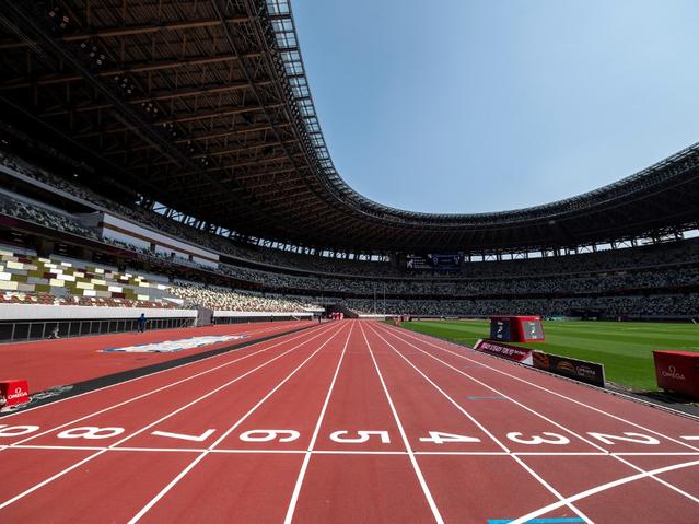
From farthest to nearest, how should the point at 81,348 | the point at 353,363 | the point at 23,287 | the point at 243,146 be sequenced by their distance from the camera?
the point at 243,146
the point at 23,287
the point at 81,348
the point at 353,363

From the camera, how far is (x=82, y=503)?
13.7 feet

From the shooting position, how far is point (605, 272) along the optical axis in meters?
62.9

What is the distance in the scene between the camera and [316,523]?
377cm

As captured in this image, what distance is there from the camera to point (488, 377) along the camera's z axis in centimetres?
1175

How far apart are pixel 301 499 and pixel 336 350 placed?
595 inches

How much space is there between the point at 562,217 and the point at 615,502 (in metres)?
65.2

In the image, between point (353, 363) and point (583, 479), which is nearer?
point (583, 479)

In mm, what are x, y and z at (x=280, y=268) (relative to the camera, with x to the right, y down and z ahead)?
(-14515, 1452, 71446)

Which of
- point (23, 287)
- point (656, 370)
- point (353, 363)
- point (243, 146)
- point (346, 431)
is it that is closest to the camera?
point (346, 431)

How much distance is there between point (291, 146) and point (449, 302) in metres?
56.1

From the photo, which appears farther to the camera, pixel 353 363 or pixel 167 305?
pixel 167 305

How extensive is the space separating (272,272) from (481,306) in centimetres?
4606

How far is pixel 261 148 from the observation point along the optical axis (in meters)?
33.7

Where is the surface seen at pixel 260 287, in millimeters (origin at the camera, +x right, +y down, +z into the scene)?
(-16934, 4895, 64839)

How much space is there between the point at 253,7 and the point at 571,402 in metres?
24.0

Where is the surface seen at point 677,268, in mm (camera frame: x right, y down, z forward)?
(55362, 1151, 54220)

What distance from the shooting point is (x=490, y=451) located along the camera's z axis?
223 inches

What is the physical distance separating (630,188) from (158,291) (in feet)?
207

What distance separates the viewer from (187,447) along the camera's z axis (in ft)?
18.9

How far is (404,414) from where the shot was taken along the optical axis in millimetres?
7659

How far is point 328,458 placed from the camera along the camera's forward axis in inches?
212

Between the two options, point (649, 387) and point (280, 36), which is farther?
point (280, 36)
